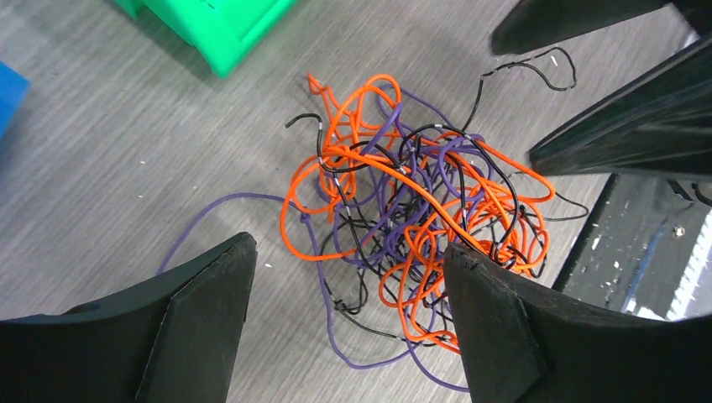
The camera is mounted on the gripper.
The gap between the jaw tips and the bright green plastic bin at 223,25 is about 0.104 meters.
